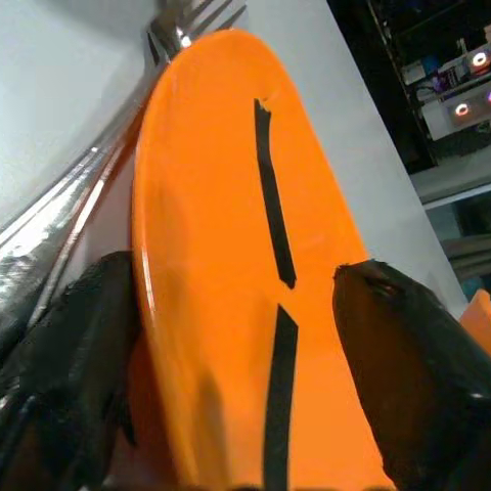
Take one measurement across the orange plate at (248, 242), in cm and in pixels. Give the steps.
True size ≈ 14.6 cm
Opposite edges: (227, 32), (265, 406)
Size in pixels = √((265 - 227)² + (406 - 32)²) = 376 px
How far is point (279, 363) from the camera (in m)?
0.152
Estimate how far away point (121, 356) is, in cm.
8.0
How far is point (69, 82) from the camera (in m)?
0.120
